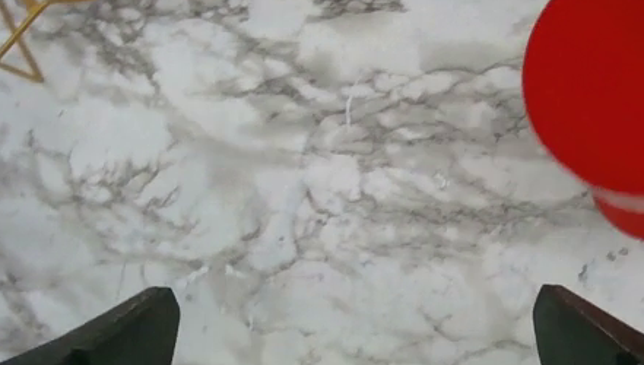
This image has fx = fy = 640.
From the lens, pixel 132,62 is about 0.520 metres away.
From the lens, pixel 206,3 is about 0.495 metres away.
From the lens, pixel 579,329 is about 0.113 metres away.
From the lens, pixel 275,140 is about 0.444 metres away.
